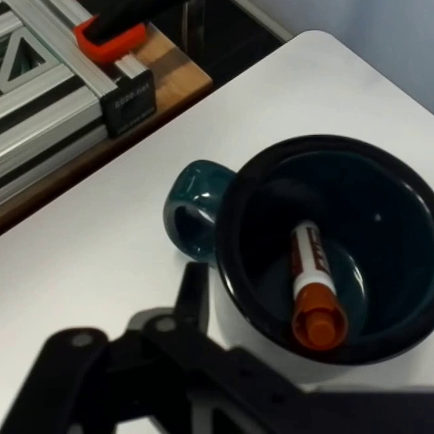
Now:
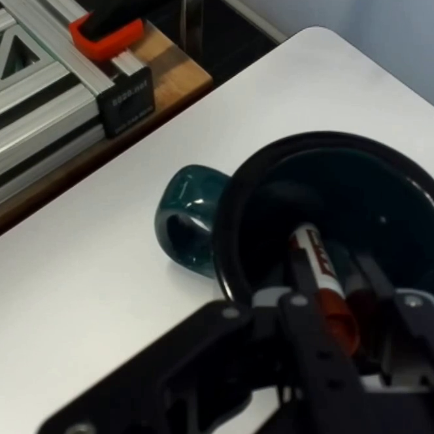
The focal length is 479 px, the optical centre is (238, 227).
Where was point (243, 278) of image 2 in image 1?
[243, 273]
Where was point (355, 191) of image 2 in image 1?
[349, 194]
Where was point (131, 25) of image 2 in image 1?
[134, 29]
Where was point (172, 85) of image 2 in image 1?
[173, 86]
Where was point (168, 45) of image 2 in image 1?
[170, 47]
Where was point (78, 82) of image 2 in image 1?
[83, 84]
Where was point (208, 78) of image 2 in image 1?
[208, 79]
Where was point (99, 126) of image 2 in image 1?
[102, 127]
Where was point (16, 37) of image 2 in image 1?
[22, 39]
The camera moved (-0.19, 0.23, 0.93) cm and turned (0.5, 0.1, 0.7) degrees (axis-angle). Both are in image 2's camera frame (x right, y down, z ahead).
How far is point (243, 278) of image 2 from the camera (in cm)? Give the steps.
In image 1: (243, 273)
Lens distortion: small
Without the rotation = (243, 273) rotated by (-0.5, -0.1, -0.7) degrees = (243, 277)
Parallax in y = 277 − 278 = -1 px, too small to triangulate
Depth ≈ 17.7 cm
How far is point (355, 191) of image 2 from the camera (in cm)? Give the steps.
In image 1: (349, 194)
Lens distortion: small
Without the rotation = (349, 194) rotated by (-0.5, -0.1, -0.7) degrees = (348, 197)
Parallax in x = 348 − 355 = -7 px, too small to triangulate
Depth ≈ 23.4 cm
